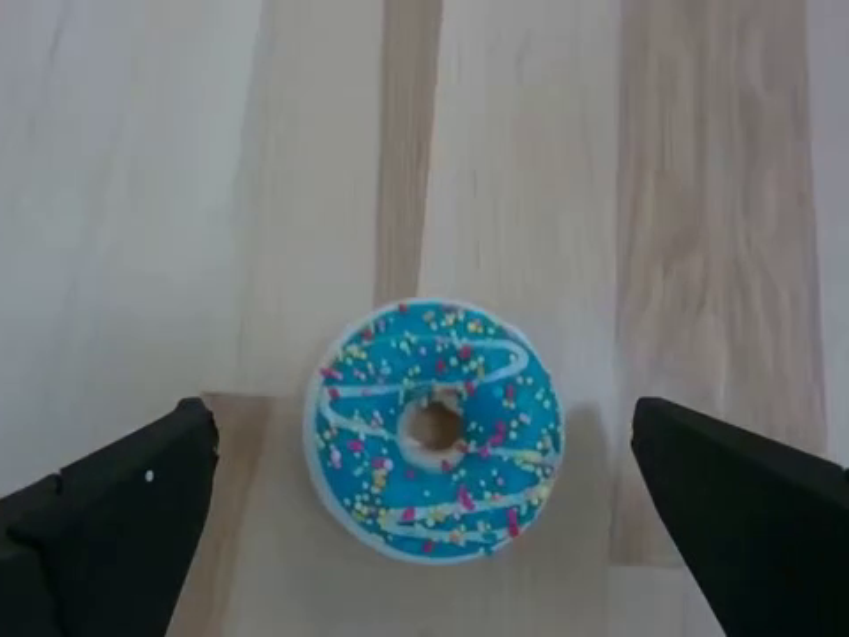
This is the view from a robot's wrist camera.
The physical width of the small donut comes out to 47 mm.
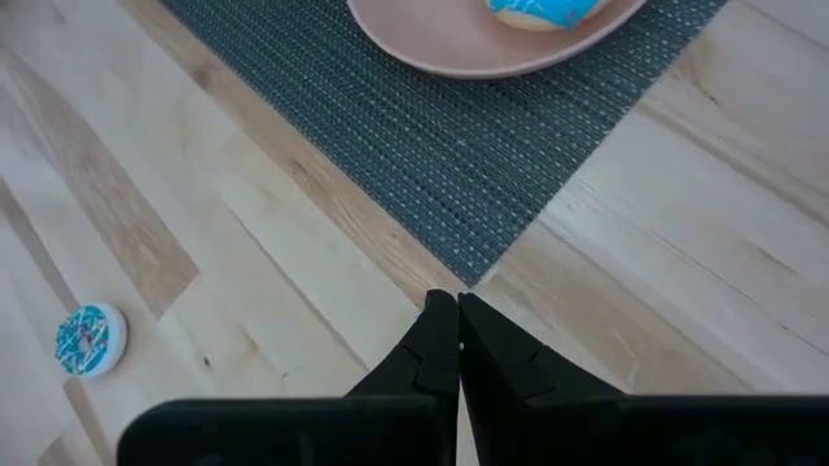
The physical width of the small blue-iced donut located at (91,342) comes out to 49 mm.
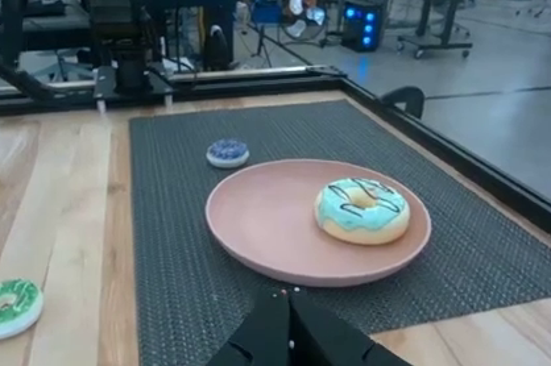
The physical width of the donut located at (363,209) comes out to 79 mm.
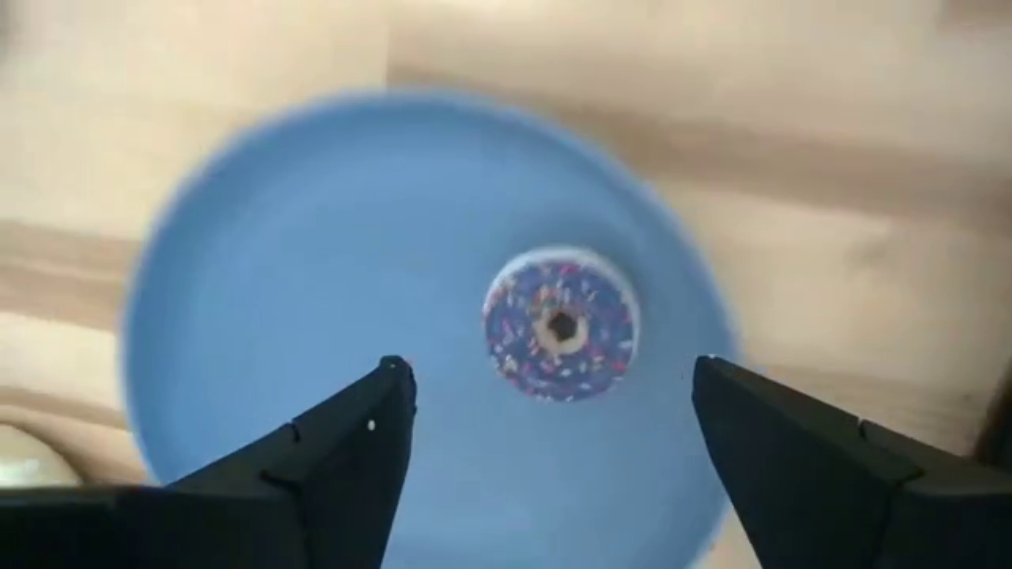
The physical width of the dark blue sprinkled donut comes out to 48 mm.
